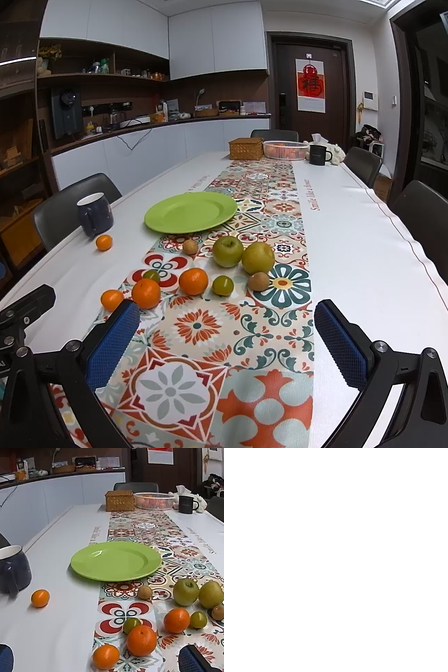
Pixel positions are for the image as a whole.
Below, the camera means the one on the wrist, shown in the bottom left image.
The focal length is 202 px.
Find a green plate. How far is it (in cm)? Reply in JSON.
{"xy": [116, 560], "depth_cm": 50.3}
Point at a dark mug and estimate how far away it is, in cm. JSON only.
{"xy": [10, 569], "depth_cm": 37.1}
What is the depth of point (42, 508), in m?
1.937
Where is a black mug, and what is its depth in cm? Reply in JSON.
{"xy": [186, 504], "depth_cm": 94.3}
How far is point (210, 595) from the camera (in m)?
0.304
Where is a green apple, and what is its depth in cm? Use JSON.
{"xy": [185, 592], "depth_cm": 31.6}
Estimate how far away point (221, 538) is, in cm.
64.2
